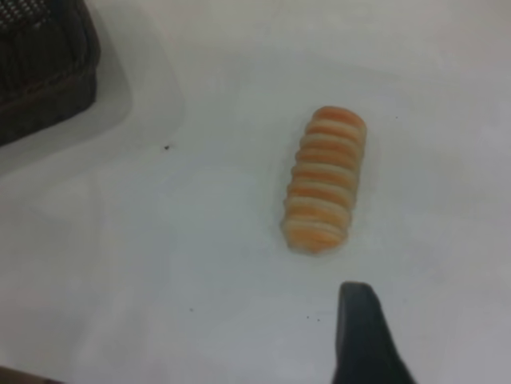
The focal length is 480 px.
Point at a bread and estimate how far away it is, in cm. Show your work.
Pixel: (323, 180)
Endpoints: (307, 251), (342, 108)
Size in pixels = √((342 - 307)² + (251 - 108)²) = 147 px
Physical size ≈ 14.3 cm
Depth = focal length × physical size / size in pixels = 480 × 14.3 / 147 = 46.7 cm
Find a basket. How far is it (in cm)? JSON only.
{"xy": [40, 64], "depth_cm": 55.7}
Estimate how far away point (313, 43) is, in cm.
55.4
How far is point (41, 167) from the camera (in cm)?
52.8
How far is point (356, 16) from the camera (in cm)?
56.3
